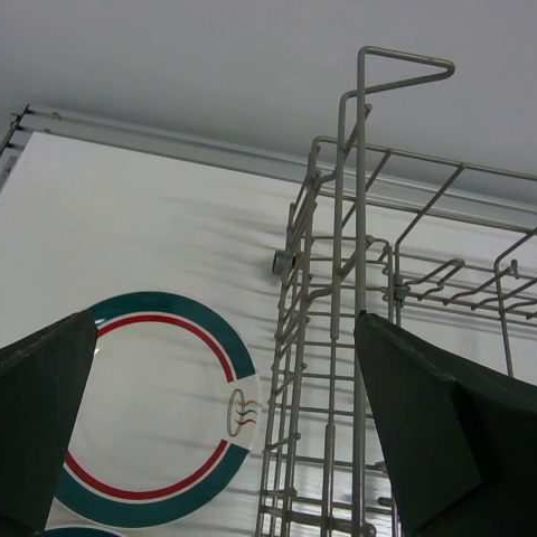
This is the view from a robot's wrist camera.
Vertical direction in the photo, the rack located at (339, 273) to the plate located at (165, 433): down.
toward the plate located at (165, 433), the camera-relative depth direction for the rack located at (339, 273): farther
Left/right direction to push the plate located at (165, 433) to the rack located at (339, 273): right.
